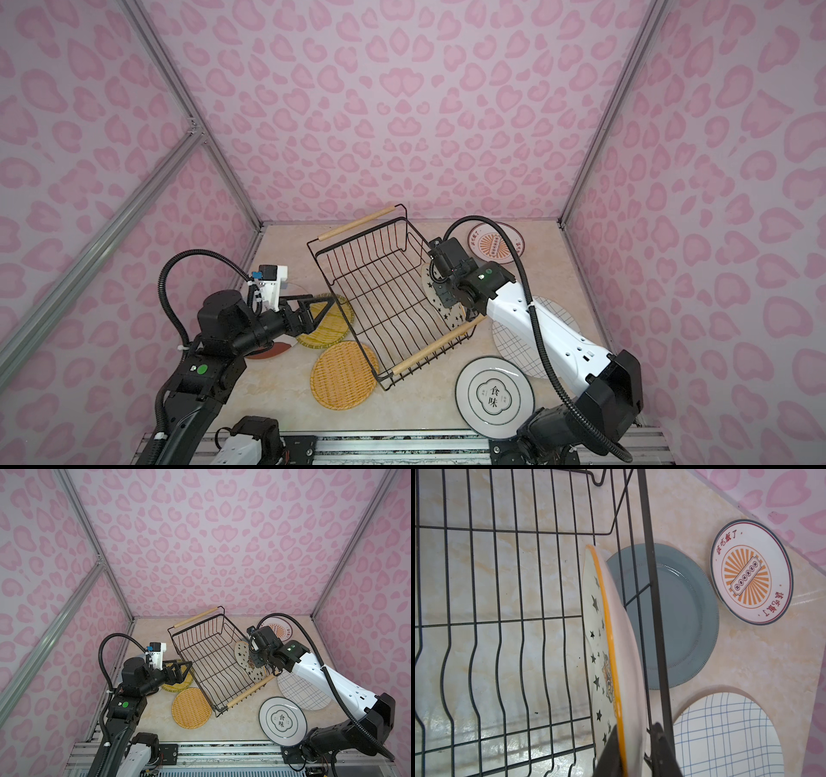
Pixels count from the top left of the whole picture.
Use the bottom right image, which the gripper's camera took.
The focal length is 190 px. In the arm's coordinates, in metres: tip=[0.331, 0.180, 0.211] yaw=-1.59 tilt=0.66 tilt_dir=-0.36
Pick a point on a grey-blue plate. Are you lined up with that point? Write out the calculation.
Grey-blue plate: pixel (683, 623)
Spot straight below the gripper: (634, 735)
Offset right in the picture: about 0.139 m
Offset up in the picture: about 0.094 m
Picture right, in the arm's axes = (cos(yaw), sin(yaw)) = (cos(-1.59), sin(-1.59)) = (-0.019, -1.000)
Picture up, in the arm's axes = (-sin(yaw), cos(yaw)) = (1.000, -0.019)
Move = offset right * picture right + offset up * picture up = 0.139 * (-0.019, -1.000) + 0.094 * (1.000, -0.019) = (0.091, -0.141) m
New position = tip + move = (0.331, 0.180) + (0.091, -0.141) = (0.422, 0.039) m
Distance to move = sqrt(0.091^2 + (-0.141)^2) = 0.168 m
Lined up (within 0.02 m)? 0.168 >= 0.02, so no
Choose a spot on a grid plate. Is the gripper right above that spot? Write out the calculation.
Grid plate: pixel (729, 743)
Spot straight below the gripper: (634, 735)
Offset right in the picture: about 0.223 m
Offset up in the picture: about -0.104 m
Picture right, in the arm's axes = (cos(yaw), sin(yaw)) = (cos(-1.59), sin(-1.59)) = (-0.019, -1.000)
Picture up, in the arm's axes = (-sin(yaw), cos(yaw)) = (1.000, -0.019)
Move = offset right * picture right + offset up * picture up = 0.223 * (-0.019, -1.000) + (-0.104) * (1.000, -0.019) = (-0.108, -0.221) m
New position = tip + move = (0.331, 0.180) + (-0.108, -0.221) = (0.223, -0.041) m
Distance to move = sqrt((-0.108)^2 + (-0.221)^2) = 0.246 m
Lined up (within 0.02 m)? 0.246 >= 0.02, so no
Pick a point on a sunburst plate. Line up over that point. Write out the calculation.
Sunburst plate: pixel (750, 571)
Spot straight below the gripper: (634, 735)
Offset right in the picture: about 0.298 m
Offset up in the picture: about 0.201 m
Picture right, in the arm's axes = (cos(yaw), sin(yaw)) = (cos(-1.59), sin(-1.59)) = (-0.019, -1.000)
Picture up, in the arm's axes = (-sin(yaw), cos(yaw)) = (1.000, -0.019)
Move = offset right * picture right + offset up * picture up = 0.298 * (-0.019, -1.000) + 0.201 * (1.000, -0.019) = (0.195, -0.302) m
New position = tip + move = (0.331, 0.180) + (0.195, -0.302) = (0.526, -0.122) m
Distance to move = sqrt(0.195^2 + (-0.302)^2) = 0.359 m
Lined up already (within 0.02 m)? 0.359 >= 0.02, so no
